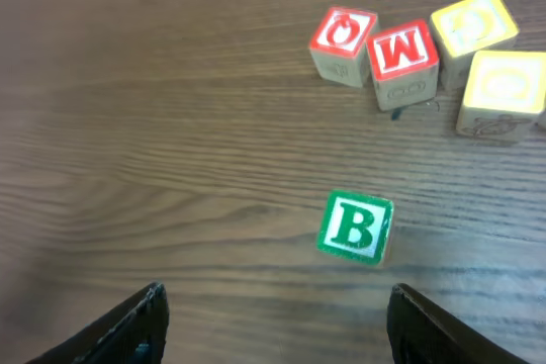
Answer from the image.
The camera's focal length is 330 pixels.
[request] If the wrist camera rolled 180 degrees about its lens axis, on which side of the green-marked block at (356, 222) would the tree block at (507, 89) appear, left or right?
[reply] left
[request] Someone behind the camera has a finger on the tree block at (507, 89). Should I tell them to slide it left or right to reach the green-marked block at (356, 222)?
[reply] left
